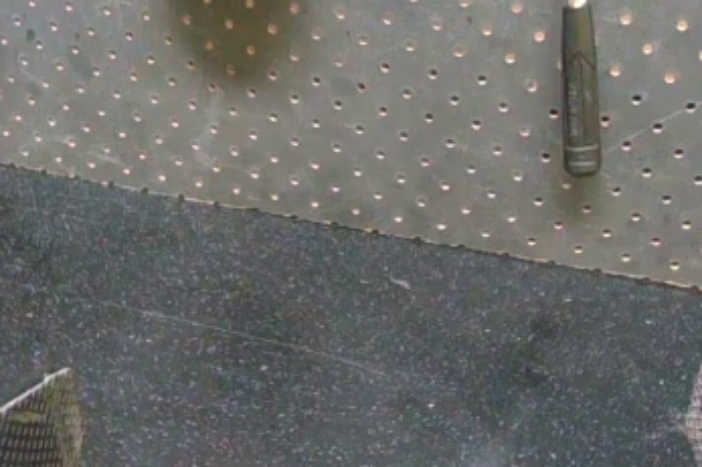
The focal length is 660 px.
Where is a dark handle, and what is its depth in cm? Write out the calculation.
Location: (581, 128)
Edges: (582, 9), (582, 174)
Apparent size = 174 − 9 = 165 px
True size ≈ 8.3 cm
Distance = focal length × true size ÷ apparent size = 660 × 8.3 ÷ 165 = 33.2 cm
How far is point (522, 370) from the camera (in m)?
0.31
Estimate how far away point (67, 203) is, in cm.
41.8
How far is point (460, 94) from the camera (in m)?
0.35
